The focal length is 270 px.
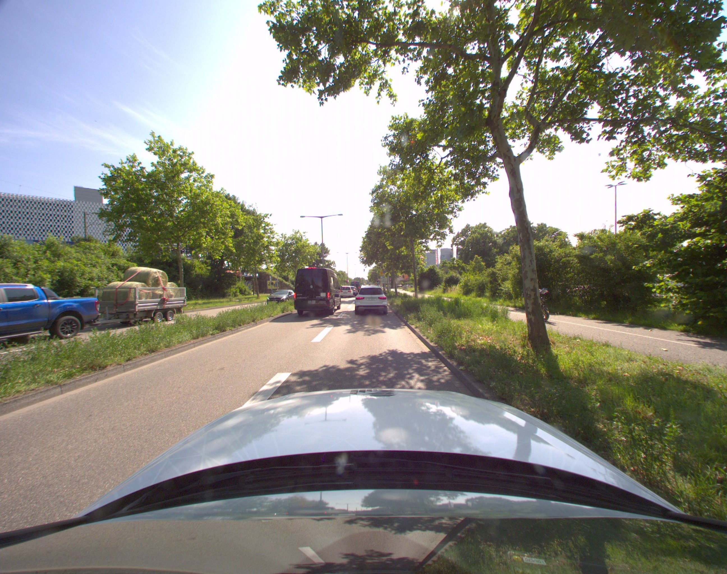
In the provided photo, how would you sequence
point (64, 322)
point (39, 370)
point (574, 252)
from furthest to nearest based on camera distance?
1. point (574, 252)
2. point (64, 322)
3. point (39, 370)

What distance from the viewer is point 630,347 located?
20.2ft

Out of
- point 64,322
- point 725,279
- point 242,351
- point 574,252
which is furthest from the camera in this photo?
point 574,252

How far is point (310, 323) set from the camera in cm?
1167

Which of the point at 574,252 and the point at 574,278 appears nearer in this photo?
the point at 574,252

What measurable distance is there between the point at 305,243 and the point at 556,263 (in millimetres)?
42421

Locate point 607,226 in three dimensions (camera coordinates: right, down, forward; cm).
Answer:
(1102, -270, 1256)

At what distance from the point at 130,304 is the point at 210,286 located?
35329mm

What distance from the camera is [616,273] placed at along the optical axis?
11514mm

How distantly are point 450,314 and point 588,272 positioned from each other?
7146 mm

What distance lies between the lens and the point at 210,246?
24.5 m

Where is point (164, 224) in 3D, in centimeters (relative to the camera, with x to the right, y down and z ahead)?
(-1305, -388, 1740)

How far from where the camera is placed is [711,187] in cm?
748

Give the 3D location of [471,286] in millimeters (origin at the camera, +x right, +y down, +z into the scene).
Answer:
(10168, 133, 26897)

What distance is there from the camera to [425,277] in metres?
51.7

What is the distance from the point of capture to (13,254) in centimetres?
2181

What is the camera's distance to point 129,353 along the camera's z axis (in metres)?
5.44

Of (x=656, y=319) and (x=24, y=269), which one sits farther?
(x=24, y=269)

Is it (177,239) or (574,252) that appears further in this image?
(177,239)

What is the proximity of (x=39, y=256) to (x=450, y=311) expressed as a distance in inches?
1328

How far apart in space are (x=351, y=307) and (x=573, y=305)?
13.4 meters

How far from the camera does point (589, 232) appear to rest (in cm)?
1301

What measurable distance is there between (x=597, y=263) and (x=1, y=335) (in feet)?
69.1
